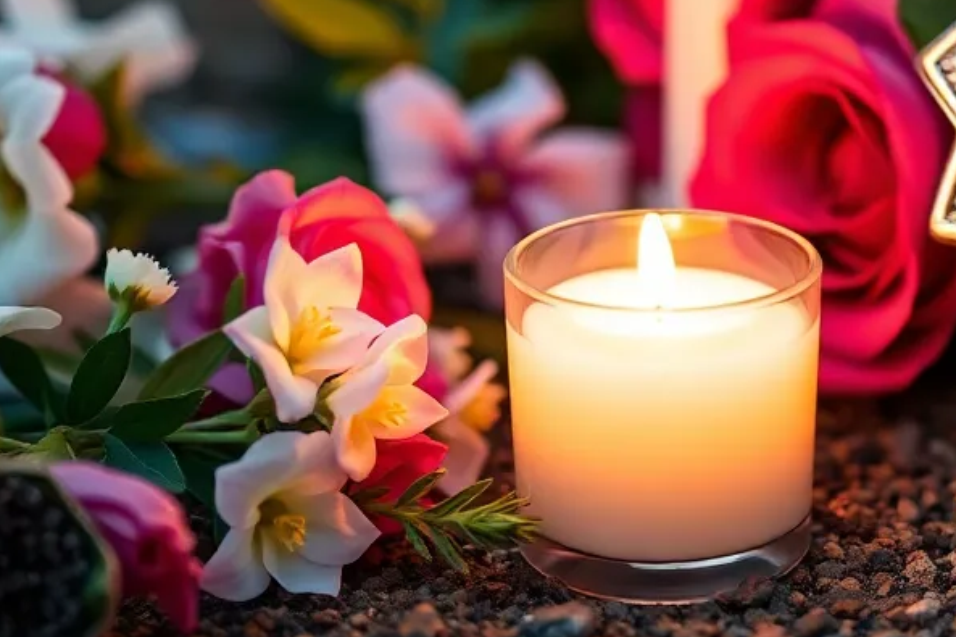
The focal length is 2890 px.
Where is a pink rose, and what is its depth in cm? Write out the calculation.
Position in the image: (847, 173)
Edges: (800, 21), (906, 381)
Apparent size = sqrt((906 - 800)^2 + (381 - 21)^2) = 375 px
Actual size: about 7.4 cm
Depth = focal length * actual size / apparent size = 2890 * 7.4 / 375 = 57.0 cm
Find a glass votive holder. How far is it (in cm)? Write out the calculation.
Position in the image: (663, 399)
Edges: (663, 212), (666, 599)
Apparent size = sqrt((666 - 663)^2 + (599 - 212)^2) = 387 px
Actual size: about 7.0 cm
Depth = focal length * actual size / apparent size = 2890 * 7.0 / 387 = 52.3 cm
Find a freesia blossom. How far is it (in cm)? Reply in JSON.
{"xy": [33, 28], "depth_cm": 64.3}
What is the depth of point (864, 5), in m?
0.571
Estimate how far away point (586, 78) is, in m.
0.707
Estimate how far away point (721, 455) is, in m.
0.513
